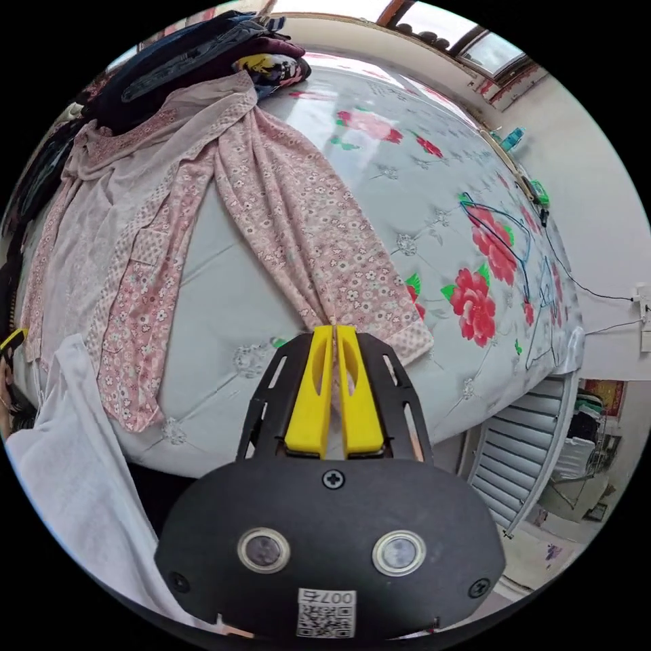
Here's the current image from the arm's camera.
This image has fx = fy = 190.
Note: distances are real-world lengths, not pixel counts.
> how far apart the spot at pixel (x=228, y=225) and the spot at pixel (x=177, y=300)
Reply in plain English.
The 3D distance between the spot at pixel (x=228, y=225) and the spot at pixel (x=177, y=300) comes to 9.8 centimeters.
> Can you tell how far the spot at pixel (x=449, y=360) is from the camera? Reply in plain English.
The spot at pixel (x=449, y=360) is at a depth of 22.5 centimeters.
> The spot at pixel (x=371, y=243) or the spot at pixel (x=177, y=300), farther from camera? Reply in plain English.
Between the spot at pixel (x=177, y=300) and the spot at pixel (x=371, y=243), the one that lies farther from the camera is the spot at pixel (x=371, y=243).
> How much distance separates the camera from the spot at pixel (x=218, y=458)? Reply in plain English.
In this image, the depth of the spot at pixel (x=218, y=458) is roughly 15.6 centimeters.
